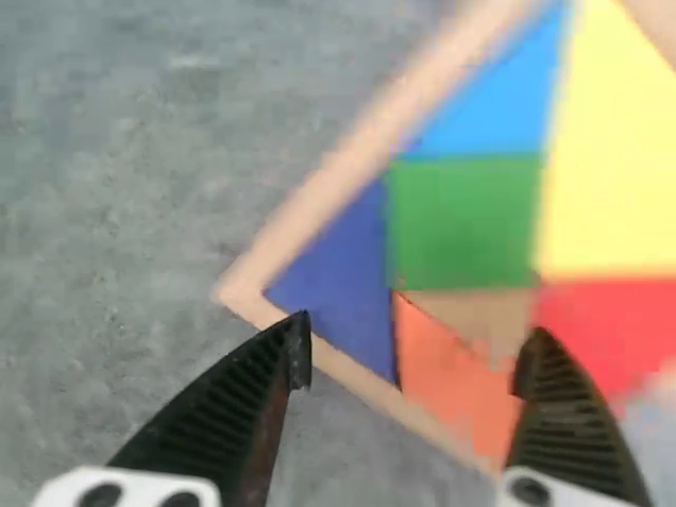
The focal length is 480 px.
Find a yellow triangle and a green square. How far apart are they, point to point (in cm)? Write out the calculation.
Yellow triangle: at (608, 179), depth ≈ 11.2 cm
Green square: at (461, 213), depth ≈ 11.7 cm
Gap in the image plane ≈ 3.4 cm
Depth gap = 11.7 - 11.2 = 0.5 cm
Straight-line distance = sqrt(gap in the image plane^2 + depth gap^2) = sqrt(3.4^2 + 0.5^2) = 3.4 cm
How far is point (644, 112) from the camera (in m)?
0.104
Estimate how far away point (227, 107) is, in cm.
11.7
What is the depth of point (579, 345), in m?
0.135
